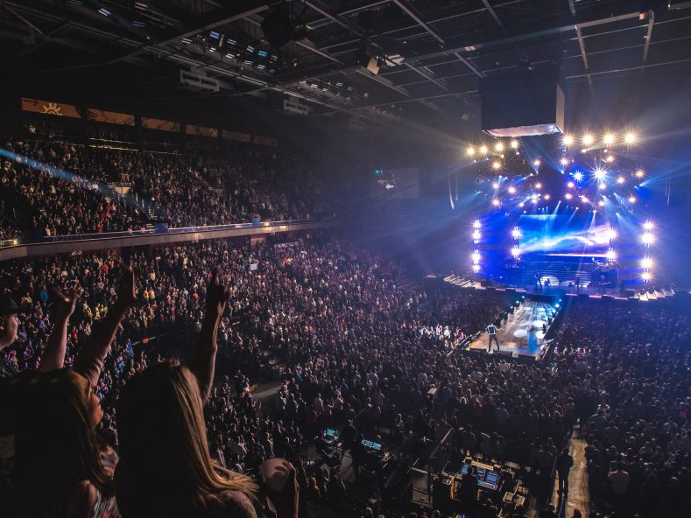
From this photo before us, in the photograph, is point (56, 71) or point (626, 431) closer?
point (626, 431)

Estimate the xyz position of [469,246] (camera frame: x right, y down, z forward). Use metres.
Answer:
(9.69, -0.99, 35.23)

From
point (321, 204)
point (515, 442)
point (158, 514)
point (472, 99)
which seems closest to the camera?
point (158, 514)

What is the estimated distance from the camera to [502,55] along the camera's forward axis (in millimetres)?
14822

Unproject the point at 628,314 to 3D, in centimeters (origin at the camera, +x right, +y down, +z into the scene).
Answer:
(1236, 245, 2000)

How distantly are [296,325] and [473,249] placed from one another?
65.4 feet

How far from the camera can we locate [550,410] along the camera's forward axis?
11.4 meters

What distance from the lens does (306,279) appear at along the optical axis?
78.9 ft

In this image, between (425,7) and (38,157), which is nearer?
(425,7)

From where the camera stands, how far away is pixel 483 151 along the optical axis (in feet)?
77.5

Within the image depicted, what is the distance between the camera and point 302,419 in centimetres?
1120

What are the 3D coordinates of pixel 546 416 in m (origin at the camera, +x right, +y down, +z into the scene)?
(4.84, 3.80, 10.90)

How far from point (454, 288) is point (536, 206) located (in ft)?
26.6

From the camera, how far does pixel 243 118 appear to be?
29.0 metres

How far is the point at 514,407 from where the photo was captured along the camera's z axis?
1150 cm

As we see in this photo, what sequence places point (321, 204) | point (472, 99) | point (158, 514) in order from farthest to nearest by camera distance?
1. point (321, 204)
2. point (472, 99)
3. point (158, 514)

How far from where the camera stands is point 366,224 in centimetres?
3562

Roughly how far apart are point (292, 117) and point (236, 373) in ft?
69.4

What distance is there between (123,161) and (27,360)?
13.3 meters

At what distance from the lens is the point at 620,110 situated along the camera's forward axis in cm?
1944

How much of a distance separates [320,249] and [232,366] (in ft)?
48.2

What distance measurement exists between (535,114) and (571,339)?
364 inches

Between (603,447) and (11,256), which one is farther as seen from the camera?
(11,256)
